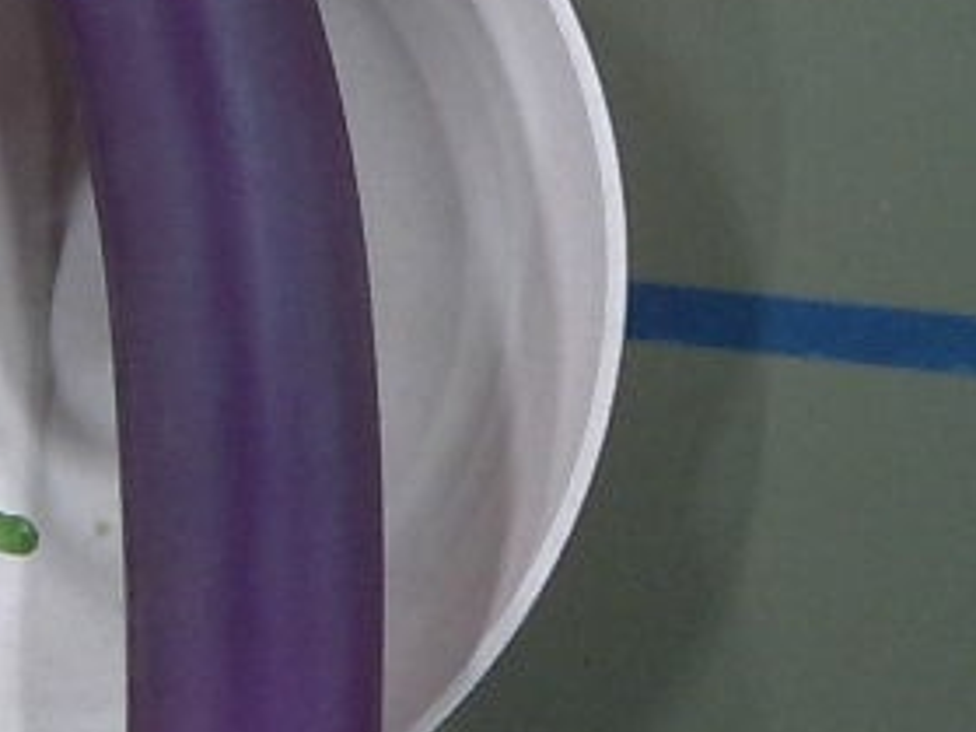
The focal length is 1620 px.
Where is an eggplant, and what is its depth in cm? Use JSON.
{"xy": [201, 64], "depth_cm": 23.9}
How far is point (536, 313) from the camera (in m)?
0.261
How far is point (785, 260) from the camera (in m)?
0.270
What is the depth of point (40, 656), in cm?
27.6
